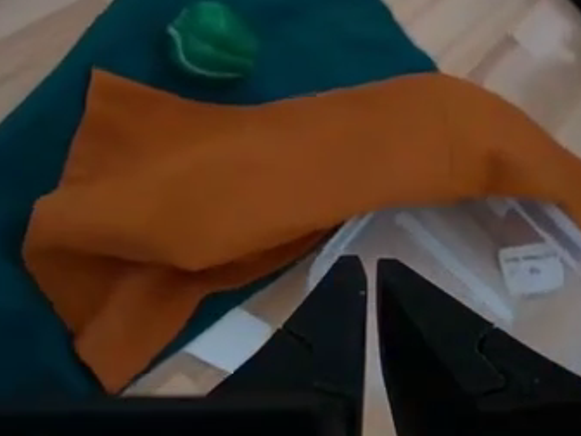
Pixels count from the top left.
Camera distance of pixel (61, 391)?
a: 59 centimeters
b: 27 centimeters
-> b
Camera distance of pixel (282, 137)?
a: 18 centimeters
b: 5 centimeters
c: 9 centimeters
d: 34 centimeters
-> d
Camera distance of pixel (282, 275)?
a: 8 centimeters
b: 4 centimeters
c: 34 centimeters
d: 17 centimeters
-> c
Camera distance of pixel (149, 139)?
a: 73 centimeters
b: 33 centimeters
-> b
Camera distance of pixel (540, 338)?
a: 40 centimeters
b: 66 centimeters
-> a
